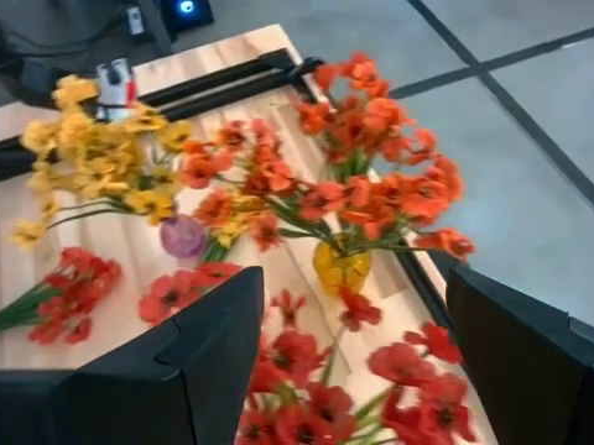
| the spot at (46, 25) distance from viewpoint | 212.4 cm |
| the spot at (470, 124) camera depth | 173.5 cm |
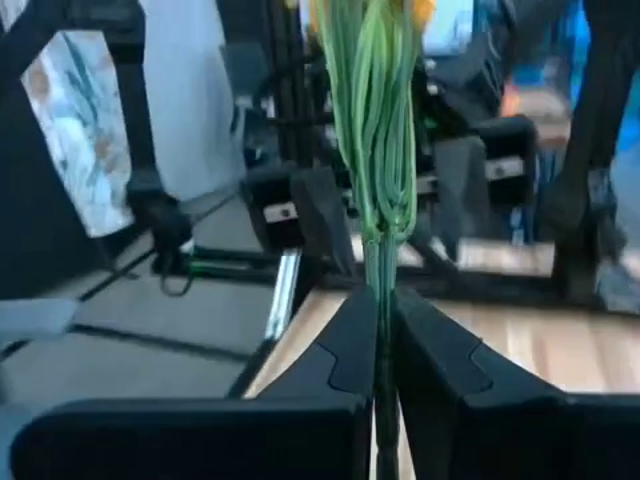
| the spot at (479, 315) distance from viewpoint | 55.8 cm |
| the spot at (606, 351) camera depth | 47.3 cm |
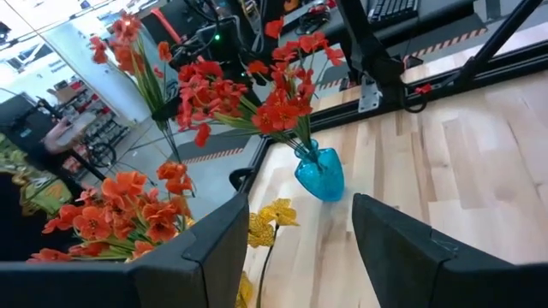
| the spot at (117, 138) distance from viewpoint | 531.9 cm |
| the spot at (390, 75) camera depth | 60.7 cm |
